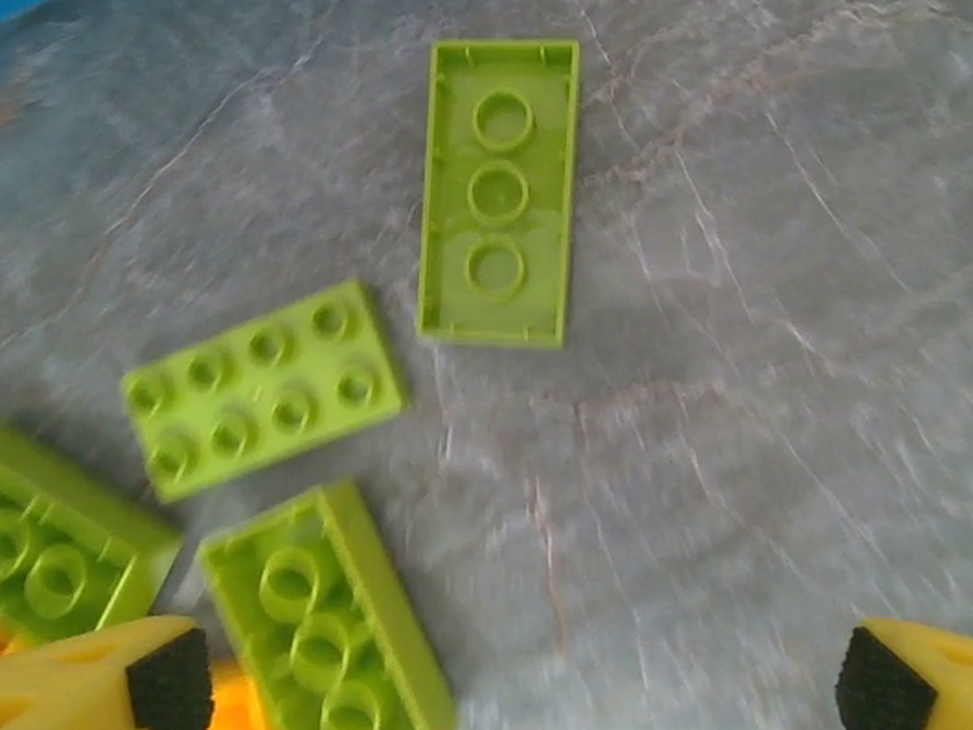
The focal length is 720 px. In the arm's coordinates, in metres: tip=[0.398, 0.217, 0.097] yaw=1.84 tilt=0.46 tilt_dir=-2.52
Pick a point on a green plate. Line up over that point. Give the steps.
Green plate: at (499, 190)
Going straight down, the gripper lands at: (579, 525)
Error right in the image ≈ -0.017 m
Error up in the image ≈ 0.075 m
Image right, in the arm's axes = (cos(yaw), sin(yaw)) = (cos(1.84), sin(1.84)) = (-0.266, 0.964)
Image up, in the arm's axes = (-sin(yaw), cos(yaw)) = (-0.964, -0.266)
Move = error right × image right + error up × image up = -0.017 × (-0.266, 0.964) + 0.075 × (-0.964, -0.266) = (-0.068, -0.036) m
Goal = tip + move = (0.398, 0.217) + (-0.068, -0.036) = (0.330, 0.181) m
Length of the move = √((-0.068)² + (-0.036)²) = 0.077 m
Lined up before moving (within 0.02 m)? 0.077 ≥ 0.02, so no
